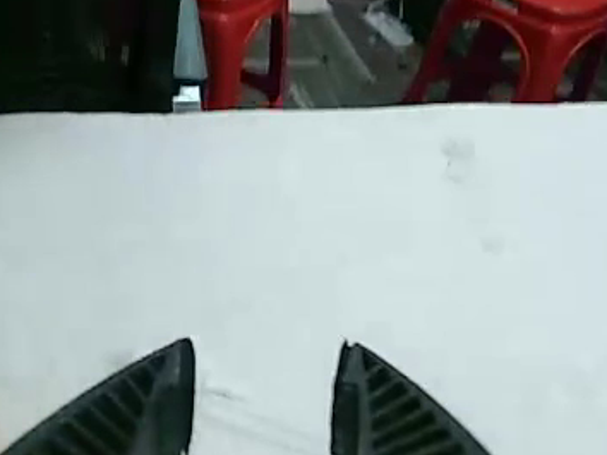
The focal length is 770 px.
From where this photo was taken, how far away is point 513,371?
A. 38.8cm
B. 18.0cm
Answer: A
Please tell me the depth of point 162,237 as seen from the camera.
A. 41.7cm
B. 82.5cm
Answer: A
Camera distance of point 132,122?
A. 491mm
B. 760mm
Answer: A
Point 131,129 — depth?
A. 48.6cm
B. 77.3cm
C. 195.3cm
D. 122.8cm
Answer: A
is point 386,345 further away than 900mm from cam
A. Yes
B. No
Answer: B
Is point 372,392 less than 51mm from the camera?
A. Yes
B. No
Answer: B
